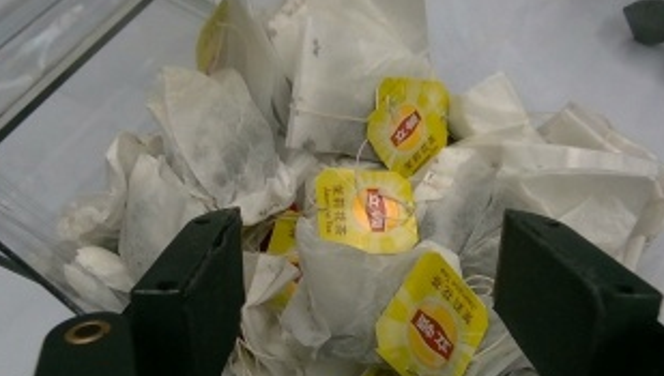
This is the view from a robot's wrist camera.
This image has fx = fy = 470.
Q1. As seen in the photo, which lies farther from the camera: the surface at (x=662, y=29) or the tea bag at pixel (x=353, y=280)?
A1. surface at (x=662, y=29)

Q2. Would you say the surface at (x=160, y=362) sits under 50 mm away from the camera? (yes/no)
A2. no

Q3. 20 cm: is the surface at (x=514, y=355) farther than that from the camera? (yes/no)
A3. no

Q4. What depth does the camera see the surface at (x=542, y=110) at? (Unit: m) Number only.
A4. 0.227

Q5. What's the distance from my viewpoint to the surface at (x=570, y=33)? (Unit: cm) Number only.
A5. 25.0

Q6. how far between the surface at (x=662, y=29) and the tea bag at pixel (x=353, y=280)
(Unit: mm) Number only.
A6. 220

